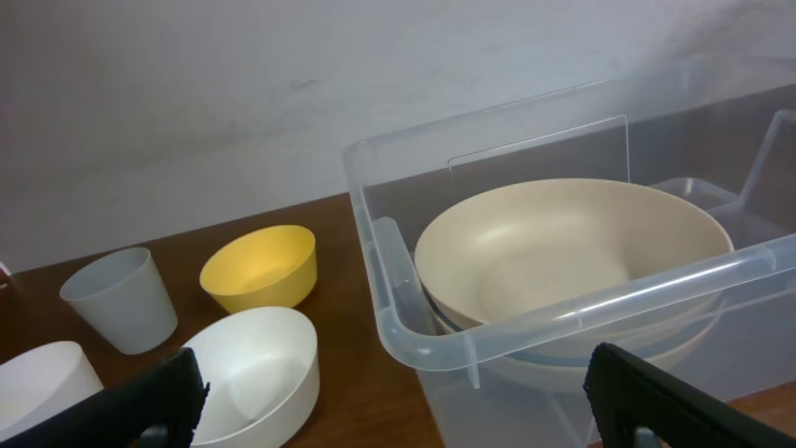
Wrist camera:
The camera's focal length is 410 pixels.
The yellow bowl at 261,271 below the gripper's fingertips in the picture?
no

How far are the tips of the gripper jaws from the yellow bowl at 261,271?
about 38.6 centimetres

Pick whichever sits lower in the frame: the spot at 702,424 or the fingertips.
the spot at 702,424

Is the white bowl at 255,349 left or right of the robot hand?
left

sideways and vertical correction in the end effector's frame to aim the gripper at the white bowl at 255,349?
left 12.1 centimetres; down 17.1 centimetres

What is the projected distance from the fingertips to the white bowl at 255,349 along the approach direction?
about 18.8 centimetres

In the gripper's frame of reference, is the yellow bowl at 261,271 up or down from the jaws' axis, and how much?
down 17.2 centimetres

